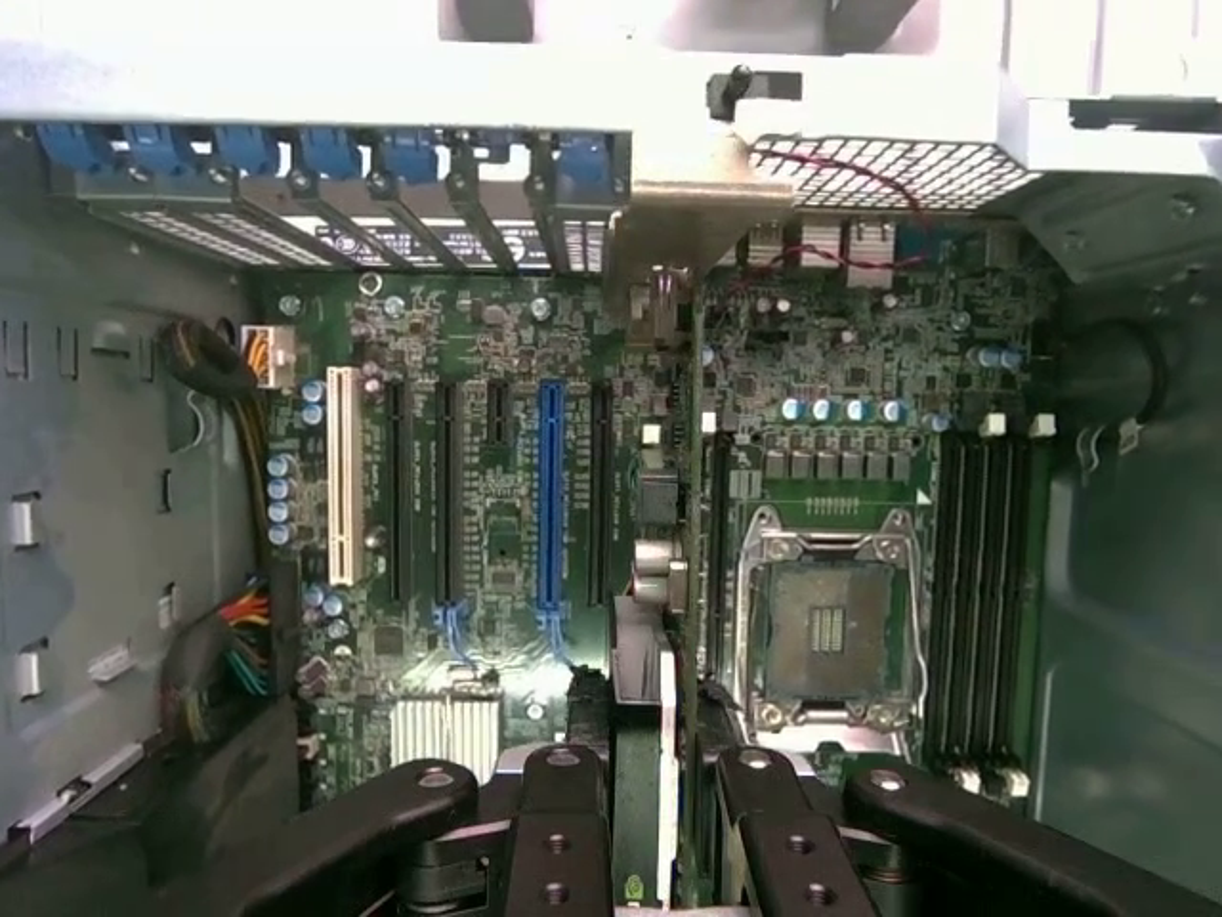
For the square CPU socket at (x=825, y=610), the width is 5 cm.
